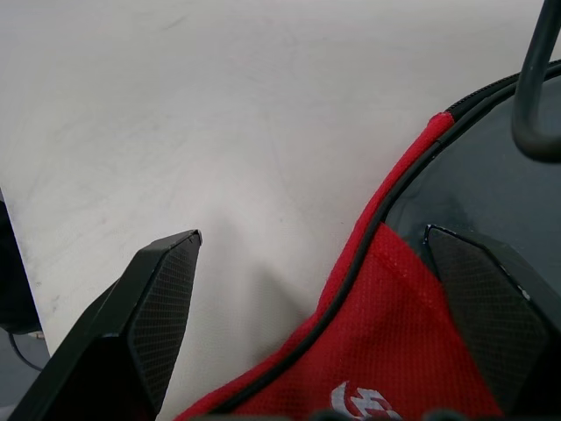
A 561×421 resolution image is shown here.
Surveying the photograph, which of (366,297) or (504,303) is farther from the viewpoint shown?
(366,297)

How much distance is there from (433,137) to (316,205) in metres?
0.047

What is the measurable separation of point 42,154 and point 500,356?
189 millimetres

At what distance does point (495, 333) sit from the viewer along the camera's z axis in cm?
7.1

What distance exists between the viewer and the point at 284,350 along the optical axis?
9.5 centimetres

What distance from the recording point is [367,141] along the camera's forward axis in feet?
0.465

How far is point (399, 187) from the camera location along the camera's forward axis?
105mm

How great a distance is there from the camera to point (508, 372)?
67 millimetres

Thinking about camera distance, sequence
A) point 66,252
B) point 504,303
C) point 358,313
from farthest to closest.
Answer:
point 66,252 → point 358,313 → point 504,303

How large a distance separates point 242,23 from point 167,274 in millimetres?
157

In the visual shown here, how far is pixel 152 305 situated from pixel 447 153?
0.102 metres

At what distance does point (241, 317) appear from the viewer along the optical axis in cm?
11.7

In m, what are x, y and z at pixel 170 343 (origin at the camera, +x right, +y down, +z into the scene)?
(-0.024, 0.030, 0.079)

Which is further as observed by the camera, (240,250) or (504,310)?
(240,250)

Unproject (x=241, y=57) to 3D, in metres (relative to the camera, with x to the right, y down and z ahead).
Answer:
(-0.017, -0.077, 0.173)

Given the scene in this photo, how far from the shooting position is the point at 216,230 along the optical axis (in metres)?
0.134

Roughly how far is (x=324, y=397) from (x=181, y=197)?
92 mm

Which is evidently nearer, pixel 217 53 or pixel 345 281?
pixel 345 281

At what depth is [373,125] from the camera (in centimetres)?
14.5

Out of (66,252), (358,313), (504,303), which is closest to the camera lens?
(504,303)

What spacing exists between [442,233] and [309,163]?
0.201 ft

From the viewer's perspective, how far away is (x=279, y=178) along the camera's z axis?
140 mm

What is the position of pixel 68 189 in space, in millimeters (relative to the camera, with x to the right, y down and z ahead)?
(-90, -9, 150)
